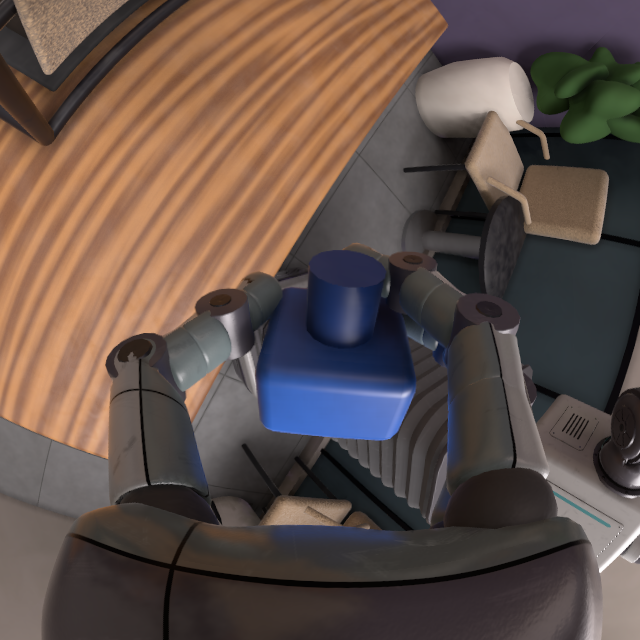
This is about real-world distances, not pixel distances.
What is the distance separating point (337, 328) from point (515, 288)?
60.07 inches

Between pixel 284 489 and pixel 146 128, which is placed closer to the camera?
pixel 146 128

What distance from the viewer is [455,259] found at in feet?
5.38

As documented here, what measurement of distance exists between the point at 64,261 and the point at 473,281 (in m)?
1.62

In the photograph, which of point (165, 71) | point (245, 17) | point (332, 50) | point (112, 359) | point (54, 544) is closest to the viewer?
point (112, 359)

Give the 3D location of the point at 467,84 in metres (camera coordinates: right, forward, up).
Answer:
(0.743, 1.206, 1.186)

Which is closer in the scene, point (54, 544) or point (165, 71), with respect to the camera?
point (165, 71)

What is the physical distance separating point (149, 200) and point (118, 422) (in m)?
0.40

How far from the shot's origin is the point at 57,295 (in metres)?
0.33

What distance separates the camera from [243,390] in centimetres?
142.2

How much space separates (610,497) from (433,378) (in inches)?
17.17

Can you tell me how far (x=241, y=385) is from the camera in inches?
55.49

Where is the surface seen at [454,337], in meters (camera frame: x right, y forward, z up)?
(0.033, 0.074, -0.004)

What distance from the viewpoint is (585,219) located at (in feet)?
3.52

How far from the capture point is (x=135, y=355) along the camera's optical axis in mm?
79

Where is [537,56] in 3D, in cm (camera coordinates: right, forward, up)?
(119.6, 106.0, 144.9)

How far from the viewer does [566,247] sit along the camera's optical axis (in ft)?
3.88

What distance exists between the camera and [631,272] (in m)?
0.90

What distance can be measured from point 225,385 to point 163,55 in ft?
4.14

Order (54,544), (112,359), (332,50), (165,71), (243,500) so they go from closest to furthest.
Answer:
(112,359)
(165,71)
(332,50)
(54,544)
(243,500)

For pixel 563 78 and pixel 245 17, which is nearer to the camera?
pixel 245 17

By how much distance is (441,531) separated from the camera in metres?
0.04

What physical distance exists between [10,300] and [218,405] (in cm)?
116.0
